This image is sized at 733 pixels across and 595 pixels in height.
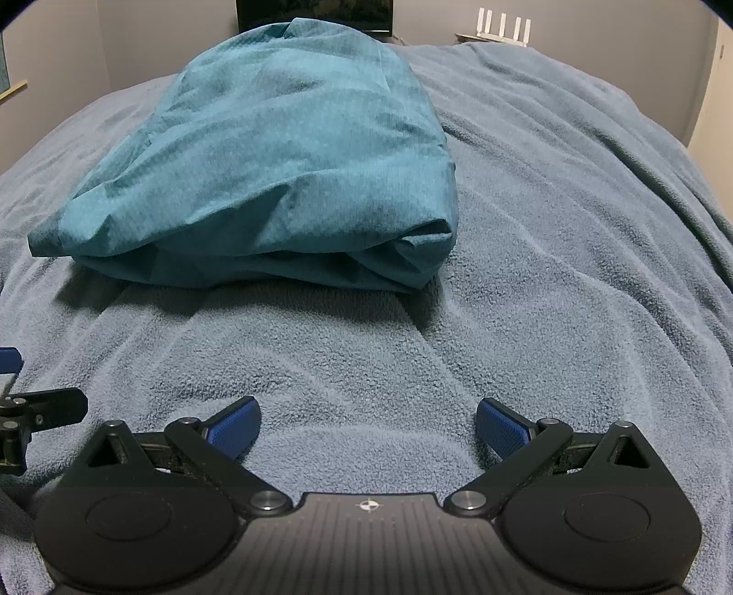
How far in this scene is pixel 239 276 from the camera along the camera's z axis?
0.202m

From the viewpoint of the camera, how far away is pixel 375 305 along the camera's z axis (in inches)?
7.88

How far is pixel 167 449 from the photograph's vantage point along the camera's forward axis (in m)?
0.077

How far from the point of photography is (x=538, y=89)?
470 mm

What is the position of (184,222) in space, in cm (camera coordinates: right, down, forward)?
(-10.0, -5.0, 15.6)

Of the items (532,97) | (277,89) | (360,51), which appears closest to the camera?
(277,89)

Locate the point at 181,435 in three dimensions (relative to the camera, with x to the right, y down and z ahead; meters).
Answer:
(-0.052, 0.032, 0.078)

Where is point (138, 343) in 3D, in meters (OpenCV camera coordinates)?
(-0.149, 0.017, 0.179)

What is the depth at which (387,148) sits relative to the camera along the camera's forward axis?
0.613 feet

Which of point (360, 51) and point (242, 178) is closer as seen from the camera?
point (242, 178)

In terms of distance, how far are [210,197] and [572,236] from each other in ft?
0.873

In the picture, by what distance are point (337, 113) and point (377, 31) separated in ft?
5.155

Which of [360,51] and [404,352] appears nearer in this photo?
[404,352]

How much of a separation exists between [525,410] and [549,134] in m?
0.396

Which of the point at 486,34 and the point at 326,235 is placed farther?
the point at 486,34

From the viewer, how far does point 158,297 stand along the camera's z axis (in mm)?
203

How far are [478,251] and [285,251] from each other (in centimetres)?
13.2

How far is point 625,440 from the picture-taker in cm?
7.3

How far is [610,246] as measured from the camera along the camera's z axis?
0.231m

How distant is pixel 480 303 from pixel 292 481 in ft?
0.485

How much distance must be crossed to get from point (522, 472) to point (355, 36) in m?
0.380

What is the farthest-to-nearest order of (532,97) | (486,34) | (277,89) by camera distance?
1. (486,34)
2. (532,97)
3. (277,89)

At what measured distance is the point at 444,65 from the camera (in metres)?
0.571
